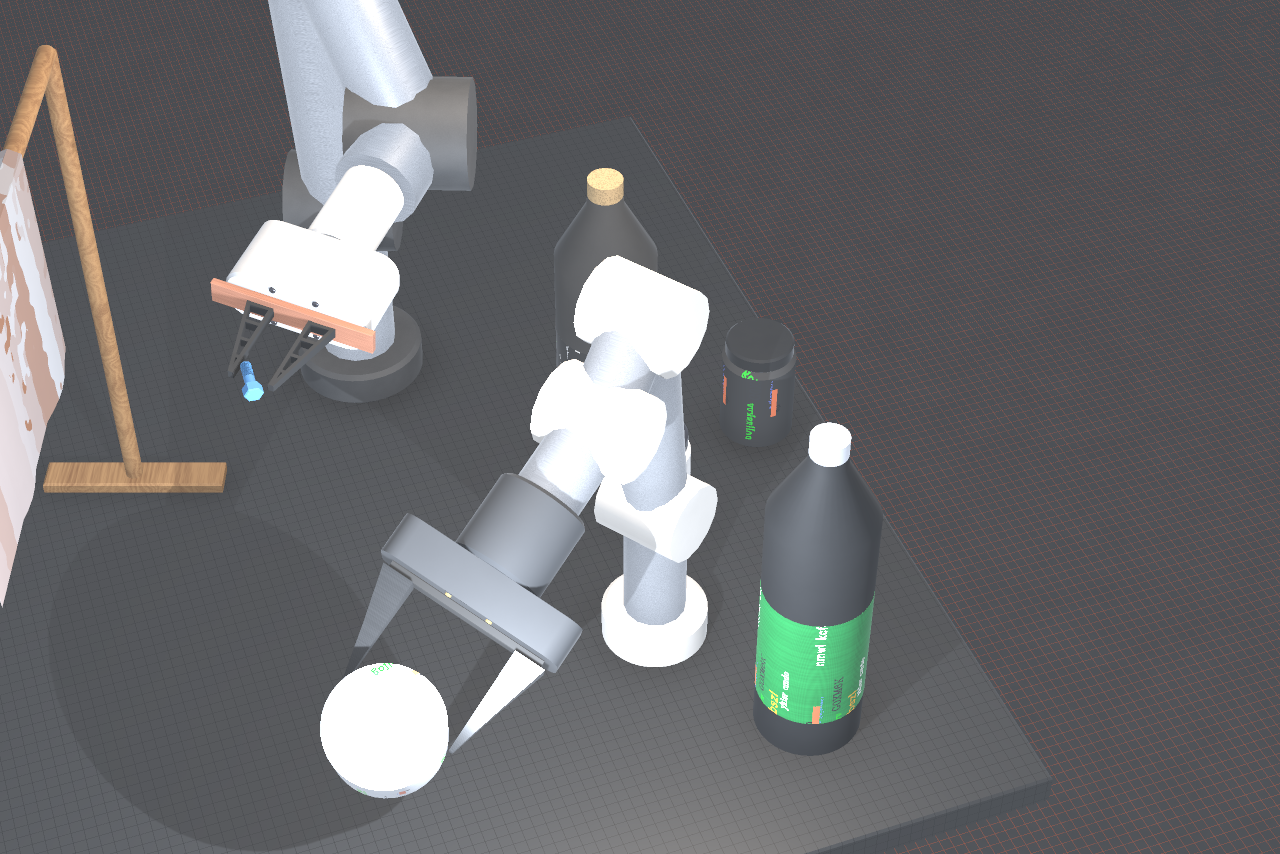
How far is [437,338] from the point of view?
2.170 metres

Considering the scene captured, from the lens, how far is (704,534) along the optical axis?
1.807 m

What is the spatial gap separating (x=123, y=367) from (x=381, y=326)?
262mm

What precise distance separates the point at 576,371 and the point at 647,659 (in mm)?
339

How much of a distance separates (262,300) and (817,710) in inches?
21.12

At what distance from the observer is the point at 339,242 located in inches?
64.99

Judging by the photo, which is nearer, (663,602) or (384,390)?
(663,602)

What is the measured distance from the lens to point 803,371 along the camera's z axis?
11.045ft

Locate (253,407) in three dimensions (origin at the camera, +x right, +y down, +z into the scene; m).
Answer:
(-0.361, -0.018, 2.098)

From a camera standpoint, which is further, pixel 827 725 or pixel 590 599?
pixel 590 599

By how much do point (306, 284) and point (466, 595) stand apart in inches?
10.16

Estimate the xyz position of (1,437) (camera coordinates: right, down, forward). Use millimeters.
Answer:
(-439, 7, 1544)

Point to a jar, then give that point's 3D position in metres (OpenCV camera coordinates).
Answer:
[385, 730], at (-0.172, 0.205, 1.513)

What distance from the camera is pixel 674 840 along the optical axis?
1739 millimetres

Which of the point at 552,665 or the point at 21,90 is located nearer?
the point at 552,665

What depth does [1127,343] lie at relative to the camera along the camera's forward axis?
3416 millimetres

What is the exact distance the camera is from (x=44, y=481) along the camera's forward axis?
2.009 meters

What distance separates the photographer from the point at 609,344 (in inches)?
63.38
